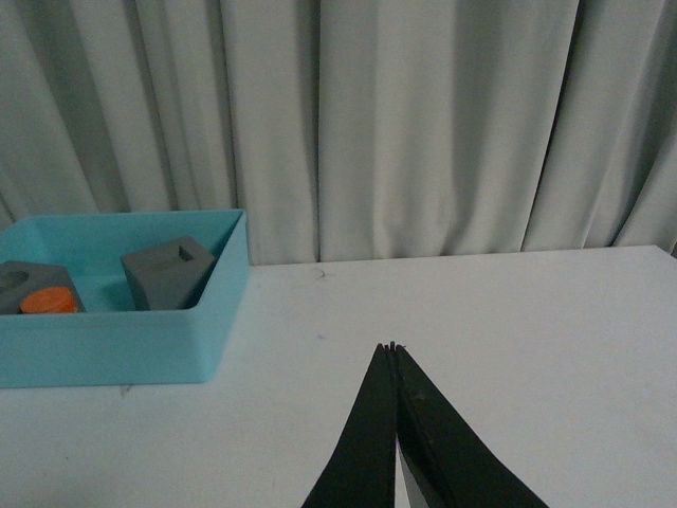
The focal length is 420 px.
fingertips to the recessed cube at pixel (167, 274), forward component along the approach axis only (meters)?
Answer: About 0.33 m.
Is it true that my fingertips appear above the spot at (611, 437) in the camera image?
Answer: Yes.
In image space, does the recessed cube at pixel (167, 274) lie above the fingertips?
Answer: Yes.
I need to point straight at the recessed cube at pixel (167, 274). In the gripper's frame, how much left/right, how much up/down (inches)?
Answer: Go 8 in left and 7 in down.
